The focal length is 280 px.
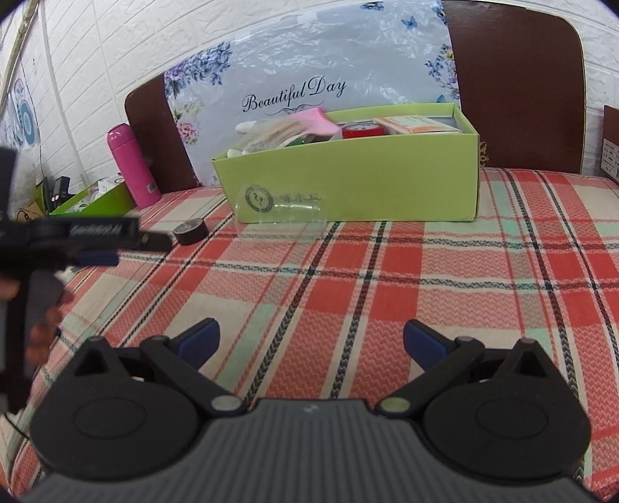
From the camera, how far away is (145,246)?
20.8 cm

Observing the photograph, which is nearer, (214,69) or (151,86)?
(214,69)

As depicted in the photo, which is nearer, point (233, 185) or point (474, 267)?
point (474, 267)

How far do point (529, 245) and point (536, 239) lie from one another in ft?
0.05

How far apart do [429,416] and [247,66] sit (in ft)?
1.55

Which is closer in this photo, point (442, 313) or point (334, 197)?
point (442, 313)

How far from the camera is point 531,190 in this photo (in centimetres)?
26.1

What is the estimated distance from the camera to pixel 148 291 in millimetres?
287

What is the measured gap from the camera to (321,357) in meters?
0.18

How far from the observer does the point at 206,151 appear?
494 millimetres

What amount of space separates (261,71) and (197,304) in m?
0.35

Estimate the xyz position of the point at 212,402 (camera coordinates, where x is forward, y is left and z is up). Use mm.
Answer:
(57, 22, -35)

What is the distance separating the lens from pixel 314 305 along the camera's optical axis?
219 mm

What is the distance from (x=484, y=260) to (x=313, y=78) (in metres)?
0.33

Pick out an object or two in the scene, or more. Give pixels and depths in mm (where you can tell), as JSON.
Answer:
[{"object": "red tape roll", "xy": [363, 132]}, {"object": "clear plastic cup", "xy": [284, 213]}, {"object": "black tape roll", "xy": [190, 231], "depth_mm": 336}, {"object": "light green box", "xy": [360, 190], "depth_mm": 271}, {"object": "brown box", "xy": [611, 143]}]

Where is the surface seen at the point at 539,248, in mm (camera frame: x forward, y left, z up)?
(198, -206, 1)

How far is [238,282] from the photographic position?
0.26m

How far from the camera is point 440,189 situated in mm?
240
